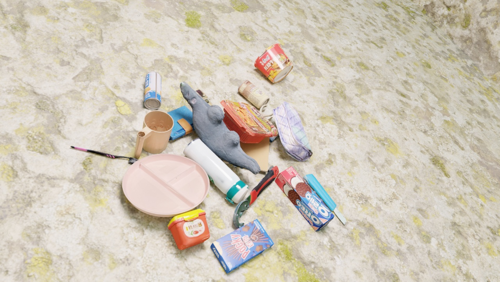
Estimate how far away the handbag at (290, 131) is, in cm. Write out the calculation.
Edges: (283, 102), (304, 161)
Actual size parallel to the image plane ≈ 21.7 cm
Size in pixels = √((304 − 283)² + (161 − 102)²) = 63 px
Focal length ≈ 360 px
Depth = focal length × actual size ÷ size in pixels = 360 × 21.7 ÷ 63 = 124.0 cm
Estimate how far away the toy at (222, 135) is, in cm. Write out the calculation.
Edges: (184, 81), (241, 168)
Actual size parallel to the image plane ≈ 31.6 cm
Size in pixels = √((241 − 184)² + (168 − 81)²) = 104 px
Depth = focal length × actual size ÷ size in pixels = 360 × 31.6 ÷ 104 = 109.4 cm
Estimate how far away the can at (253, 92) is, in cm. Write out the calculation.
Edges: (241, 84), (266, 104)
Actual size parallel to the image plane ≈ 12.1 cm
Size in pixels = √((266 − 241)² + (104 − 84)²) = 32 px
Depth = focal length × actual size ÷ size in pixels = 360 × 12.1 ÷ 32 = 136.1 cm
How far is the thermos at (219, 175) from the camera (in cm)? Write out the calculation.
Edges: (188, 144), (243, 198)
Actual size parallel to the image plane ≈ 23.0 cm
Size in pixels = √((243 − 188)² + (198 − 144)²) = 77 px
Depth = focal length × actual size ÷ size in pixels = 360 × 23.0 ÷ 77 = 107.5 cm
